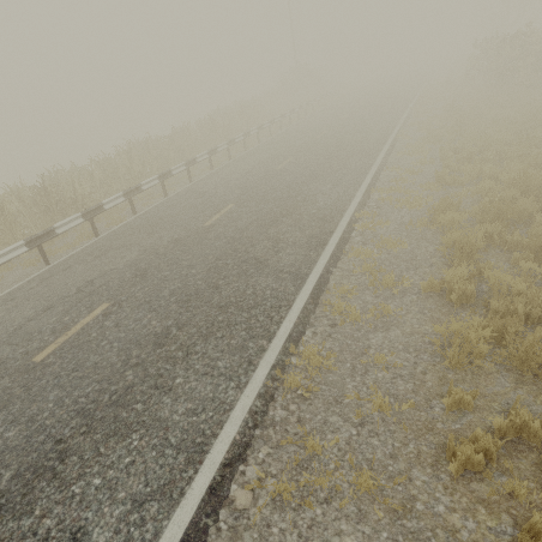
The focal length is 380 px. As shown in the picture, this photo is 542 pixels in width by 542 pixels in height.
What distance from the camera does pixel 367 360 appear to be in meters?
5.20

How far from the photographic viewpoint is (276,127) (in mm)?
28025

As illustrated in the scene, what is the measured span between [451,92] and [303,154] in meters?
15.2

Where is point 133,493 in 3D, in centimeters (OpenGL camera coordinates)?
(-137, -222, -351)

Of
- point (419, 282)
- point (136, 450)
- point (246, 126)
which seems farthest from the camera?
point (246, 126)

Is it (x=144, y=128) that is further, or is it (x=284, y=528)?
(x=144, y=128)

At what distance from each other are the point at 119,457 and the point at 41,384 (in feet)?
6.94

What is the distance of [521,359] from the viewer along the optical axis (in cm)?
466

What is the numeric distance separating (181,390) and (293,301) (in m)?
2.53

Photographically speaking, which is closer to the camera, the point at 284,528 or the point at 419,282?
the point at 284,528

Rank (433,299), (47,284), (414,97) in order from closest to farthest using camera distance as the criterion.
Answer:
1. (433,299)
2. (47,284)
3. (414,97)

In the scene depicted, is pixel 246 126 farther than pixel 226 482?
Yes

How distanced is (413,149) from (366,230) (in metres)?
7.64

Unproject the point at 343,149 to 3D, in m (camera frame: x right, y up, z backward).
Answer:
(2.90, 4.92, -16.79)

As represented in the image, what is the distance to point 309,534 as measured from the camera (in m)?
3.20

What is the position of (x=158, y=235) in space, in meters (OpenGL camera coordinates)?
(-3.09, 0.94, -10.41)

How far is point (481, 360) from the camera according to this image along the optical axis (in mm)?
4950

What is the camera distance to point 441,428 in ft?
13.4

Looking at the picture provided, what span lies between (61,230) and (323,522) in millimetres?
10185

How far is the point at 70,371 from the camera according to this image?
17.5ft

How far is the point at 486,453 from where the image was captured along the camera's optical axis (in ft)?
12.2

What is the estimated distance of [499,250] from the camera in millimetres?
7525

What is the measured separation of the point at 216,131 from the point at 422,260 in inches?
702
